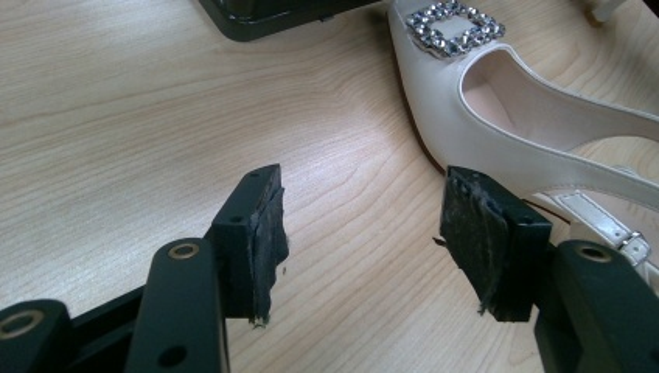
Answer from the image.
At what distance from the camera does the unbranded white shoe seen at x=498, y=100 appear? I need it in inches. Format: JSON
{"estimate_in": 9}
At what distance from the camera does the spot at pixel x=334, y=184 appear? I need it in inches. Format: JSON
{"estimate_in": 7}
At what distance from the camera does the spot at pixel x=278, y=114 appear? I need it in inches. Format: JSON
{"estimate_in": 7}
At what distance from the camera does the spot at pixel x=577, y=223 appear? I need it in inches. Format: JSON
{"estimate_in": 6}
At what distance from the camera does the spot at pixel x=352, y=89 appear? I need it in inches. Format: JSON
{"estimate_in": 8}
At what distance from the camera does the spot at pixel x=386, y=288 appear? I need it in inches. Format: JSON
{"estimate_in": 7}
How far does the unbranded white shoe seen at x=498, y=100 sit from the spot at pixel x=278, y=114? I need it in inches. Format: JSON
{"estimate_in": 6}
